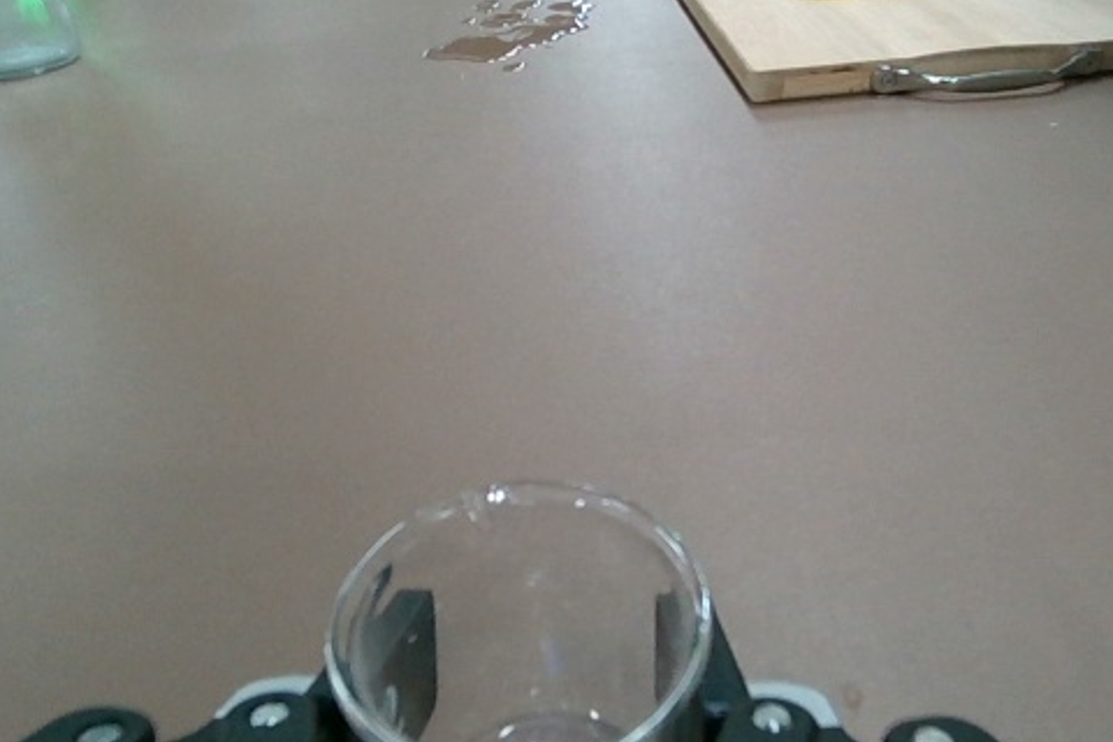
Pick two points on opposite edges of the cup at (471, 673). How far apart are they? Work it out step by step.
Actual span ~ 5.1 cm
Opposite edges: (330, 673), (701, 673)
Apparent span = 701 - 330 = 371 px
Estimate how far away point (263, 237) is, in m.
0.356
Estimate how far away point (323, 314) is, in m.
0.305
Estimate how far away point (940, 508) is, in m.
0.213
